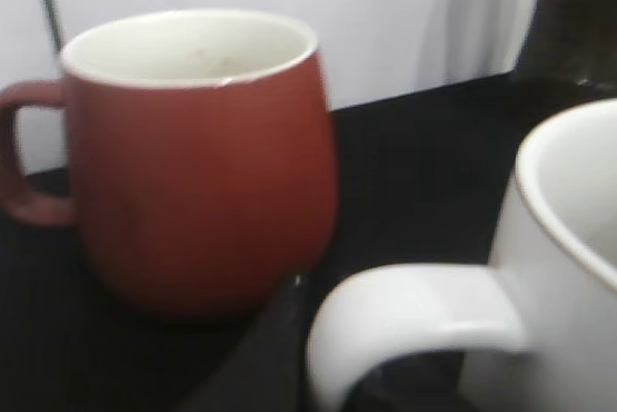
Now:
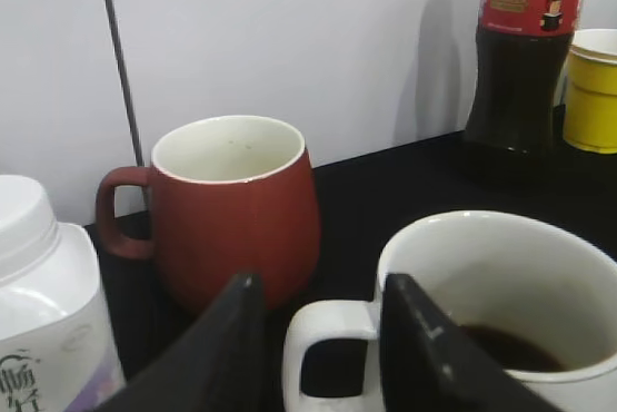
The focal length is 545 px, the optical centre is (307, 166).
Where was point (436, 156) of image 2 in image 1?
[472, 103]
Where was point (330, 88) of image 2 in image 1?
[338, 6]
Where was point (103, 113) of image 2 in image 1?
[13, 17]
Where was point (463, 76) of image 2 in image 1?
[503, 3]
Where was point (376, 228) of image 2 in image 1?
[407, 188]
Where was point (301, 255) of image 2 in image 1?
[309, 216]
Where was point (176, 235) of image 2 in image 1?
[103, 179]
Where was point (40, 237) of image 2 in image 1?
out of view
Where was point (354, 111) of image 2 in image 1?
[367, 41]
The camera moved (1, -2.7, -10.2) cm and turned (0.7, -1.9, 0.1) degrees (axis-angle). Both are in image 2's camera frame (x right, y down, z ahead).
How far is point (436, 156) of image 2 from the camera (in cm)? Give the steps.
Same point in image 1: (472, 103)
Lens distortion: small
Without the rotation = (472, 103) rotated by (-0.7, 1.9, -0.1) degrees = (492, 109)
Parallax in x = 492 - 436 = 56 px
Pixels from centre = 492 - 307 = 185 px
Depth = (focal length · move right - pixels from centre · move ahead) / parallax = (545 · 1 - 185 · (-10.2)) / 56 = (545 - (-1887)) / 56 = 2432 / 56 = 43.4 cm
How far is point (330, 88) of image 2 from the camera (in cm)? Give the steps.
Same point in image 1: (338, 6)
Lens distortion: small
Without the rotation = (338, 6) rotated by (-0.7, 1.9, -0.1) degrees = (356, 13)
Parallax in y = 13 - 88 = -75 px
Pixels from centre = 13 - 166 = -153 px
Depth = (focal length · move down - pixels from centre · move ahead) / parallax = (545 · (-2.7) - (-153) · (-10.2)) / (-75) = (-1471.5 - 1560.6) / (-75) = -3032.1 / (-75) = 40.4 cm
